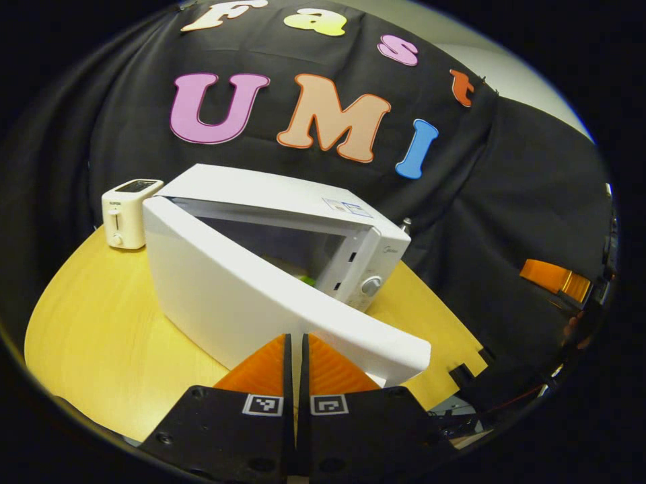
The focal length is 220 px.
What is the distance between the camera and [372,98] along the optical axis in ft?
1.80

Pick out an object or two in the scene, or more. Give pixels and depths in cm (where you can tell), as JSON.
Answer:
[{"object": "toaster", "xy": [126, 212], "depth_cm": 33.5}, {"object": "microwave door", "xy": [244, 296], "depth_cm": 15.4}, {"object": "food", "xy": [306, 279]}]

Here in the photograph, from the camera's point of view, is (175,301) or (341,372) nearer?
(341,372)

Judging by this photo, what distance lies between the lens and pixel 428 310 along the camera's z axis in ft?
1.81

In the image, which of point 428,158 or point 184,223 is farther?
point 428,158

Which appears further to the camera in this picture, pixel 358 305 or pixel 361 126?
pixel 361 126

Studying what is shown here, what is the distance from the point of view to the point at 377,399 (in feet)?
0.21

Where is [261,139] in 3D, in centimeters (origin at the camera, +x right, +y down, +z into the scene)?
(-17.7, -35.5, 56.5)

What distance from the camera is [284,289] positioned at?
148 mm

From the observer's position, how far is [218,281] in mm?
163

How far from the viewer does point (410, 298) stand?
0.59m

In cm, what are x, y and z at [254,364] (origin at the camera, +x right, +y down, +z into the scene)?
(-3.5, 7.6, 9.5)

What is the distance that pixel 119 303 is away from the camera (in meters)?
0.25

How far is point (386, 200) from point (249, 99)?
0.63 metres

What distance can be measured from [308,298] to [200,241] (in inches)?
4.23

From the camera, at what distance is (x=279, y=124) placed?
0.55 metres

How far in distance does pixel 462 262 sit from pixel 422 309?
19.23 inches

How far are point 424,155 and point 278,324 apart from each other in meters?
0.86
